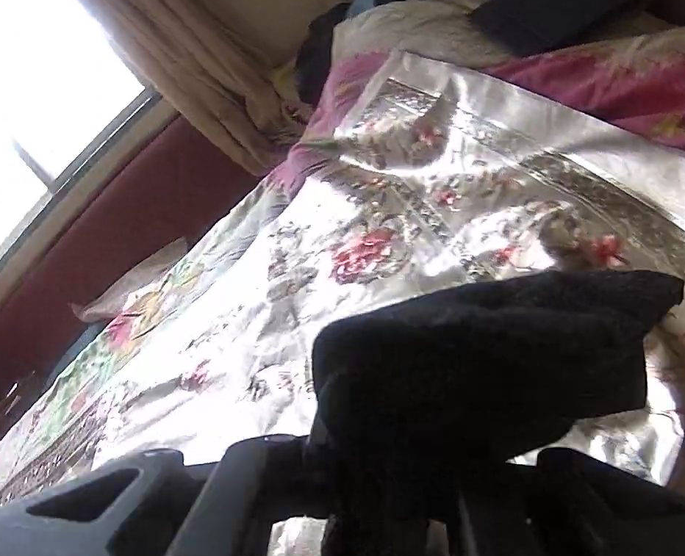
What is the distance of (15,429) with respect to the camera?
127.1cm

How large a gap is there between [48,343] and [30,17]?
4.920 ft

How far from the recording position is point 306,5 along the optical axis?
75.04 inches

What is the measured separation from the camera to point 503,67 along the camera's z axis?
1.732 feet

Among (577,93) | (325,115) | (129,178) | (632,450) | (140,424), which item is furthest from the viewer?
(129,178)

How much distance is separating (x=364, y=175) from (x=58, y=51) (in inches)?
82.95

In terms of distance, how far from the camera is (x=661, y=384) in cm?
23.6

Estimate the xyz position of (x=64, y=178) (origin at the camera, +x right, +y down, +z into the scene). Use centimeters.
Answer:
(-125.8, -44.9, 223.0)

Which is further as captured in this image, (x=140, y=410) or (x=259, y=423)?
(x=140, y=410)

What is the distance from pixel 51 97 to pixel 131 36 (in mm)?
568

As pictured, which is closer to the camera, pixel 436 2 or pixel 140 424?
pixel 140 424

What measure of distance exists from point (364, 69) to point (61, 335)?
1941 millimetres

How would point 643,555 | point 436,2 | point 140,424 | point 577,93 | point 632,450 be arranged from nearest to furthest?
point 643,555 < point 632,450 < point 577,93 < point 140,424 < point 436,2

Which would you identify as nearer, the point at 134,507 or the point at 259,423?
the point at 134,507

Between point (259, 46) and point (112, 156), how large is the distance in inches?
30.30

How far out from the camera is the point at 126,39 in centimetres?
192.3

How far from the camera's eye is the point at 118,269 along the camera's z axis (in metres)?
2.17

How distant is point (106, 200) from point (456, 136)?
1.88m

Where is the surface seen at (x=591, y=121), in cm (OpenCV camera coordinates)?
(20.8, -13.2, 41.3)

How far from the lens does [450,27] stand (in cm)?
69.7

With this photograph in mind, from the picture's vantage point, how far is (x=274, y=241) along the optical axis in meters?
0.79

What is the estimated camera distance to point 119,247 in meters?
2.15

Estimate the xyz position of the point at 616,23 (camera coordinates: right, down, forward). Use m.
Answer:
(0.291, -0.273, 0.489)
